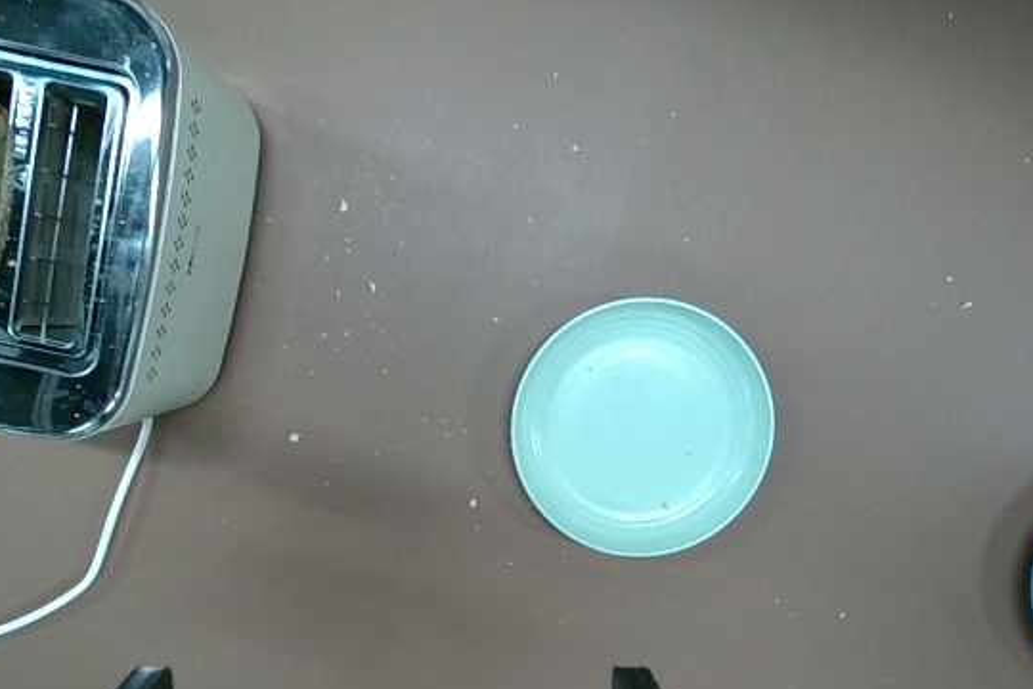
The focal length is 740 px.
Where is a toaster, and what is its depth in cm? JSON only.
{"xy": [98, 332], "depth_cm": 40.6}
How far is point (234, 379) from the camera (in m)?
0.588
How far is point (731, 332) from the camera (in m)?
0.550
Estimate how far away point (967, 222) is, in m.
0.556
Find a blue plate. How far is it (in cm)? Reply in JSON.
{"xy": [641, 408], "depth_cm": 57.3}
